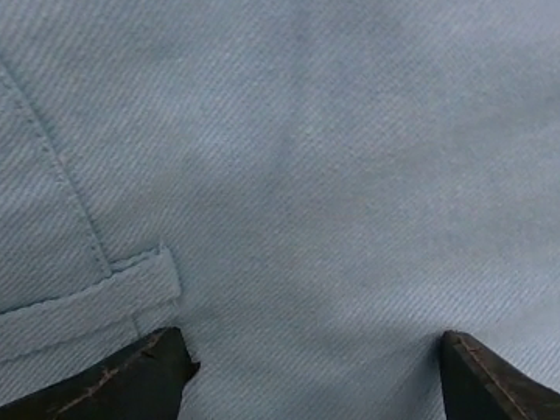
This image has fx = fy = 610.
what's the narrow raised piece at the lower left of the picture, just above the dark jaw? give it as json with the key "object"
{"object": "stitched fabric strip"}
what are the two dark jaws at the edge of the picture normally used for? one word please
gripping
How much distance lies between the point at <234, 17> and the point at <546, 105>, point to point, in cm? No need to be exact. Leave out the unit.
8
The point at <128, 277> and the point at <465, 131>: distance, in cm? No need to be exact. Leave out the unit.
8
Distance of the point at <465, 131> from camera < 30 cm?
Yes.
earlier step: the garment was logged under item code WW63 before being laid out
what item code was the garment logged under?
it was logged under item code WW63.
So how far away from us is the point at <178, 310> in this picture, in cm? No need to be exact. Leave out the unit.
14
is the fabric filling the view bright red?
no, the fabric is a light greyish blue.
